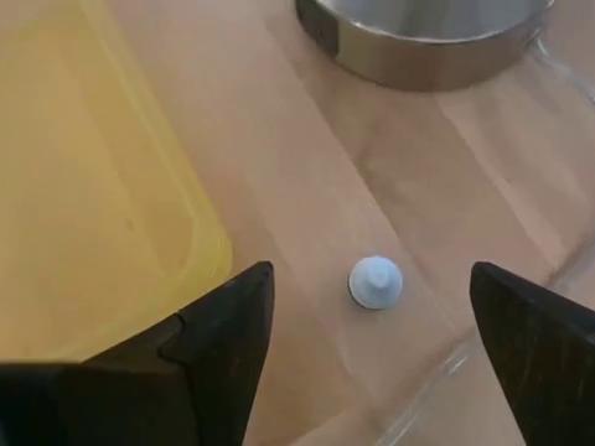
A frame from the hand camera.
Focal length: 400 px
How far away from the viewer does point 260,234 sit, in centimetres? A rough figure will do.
~17 centimetres
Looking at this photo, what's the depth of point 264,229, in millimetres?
~171 millimetres
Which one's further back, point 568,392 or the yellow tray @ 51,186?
the yellow tray @ 51,186
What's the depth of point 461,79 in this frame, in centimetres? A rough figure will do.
~17 centimetres
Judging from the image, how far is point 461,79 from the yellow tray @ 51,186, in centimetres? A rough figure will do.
~19 centimetres
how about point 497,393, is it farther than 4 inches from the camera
yep
